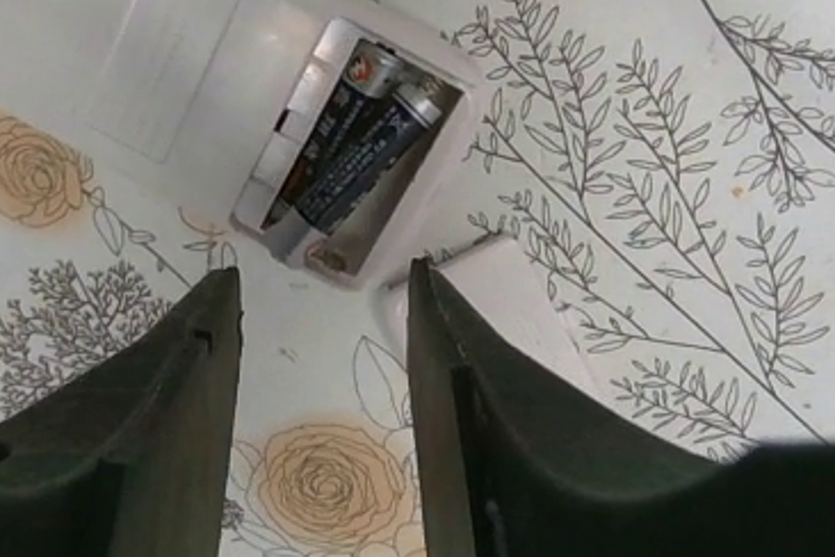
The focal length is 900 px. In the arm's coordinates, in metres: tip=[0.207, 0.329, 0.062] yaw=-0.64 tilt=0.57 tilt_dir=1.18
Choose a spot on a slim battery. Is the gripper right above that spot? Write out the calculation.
Slim battery: pixel (368, 78)
Where the gripper would land: (349, 221)
Offset right in the image ≈ 0.003 m
Offset up in the image ≈ 0.028 m
Image right, in the arm's axes = (cos(yaw), sin(yaw)) = (cos(-0.64), sin(-0.64)) = (0.802, -0.597)
Image up, in the arm's axes = (-sin(yaw), cos(yaw)) = (0.597, 0.802)
Move = offset right × image right + offset up × image up = 0.003 × (0.802, -0.597) + 0.028 × (0.597, 0.802) = (0.019, 0.021) m
New position = tip + move = (0.207, 0.329) + (0.019, 0.021) = (0.226, 0.350) m
Distance to move = √(0.019² + 0.021²) = 0.028 m
Lined up (within 0.02 m)? 0.028 ≥ 0.02, so no
